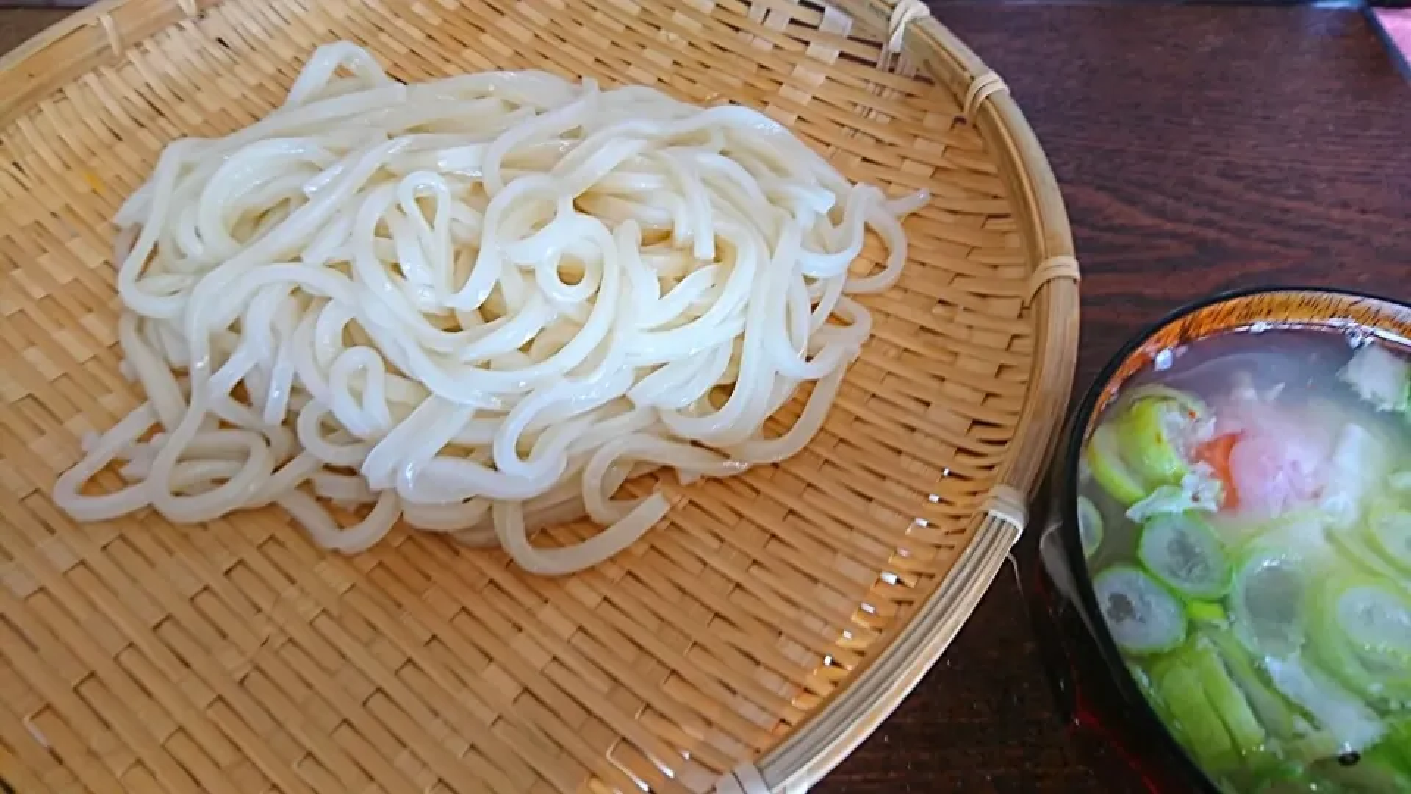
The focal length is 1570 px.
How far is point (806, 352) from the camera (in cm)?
42.9
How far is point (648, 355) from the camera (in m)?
0.415
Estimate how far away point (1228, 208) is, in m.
0.491
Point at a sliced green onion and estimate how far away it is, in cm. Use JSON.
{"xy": [1185, 555], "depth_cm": 34.4}
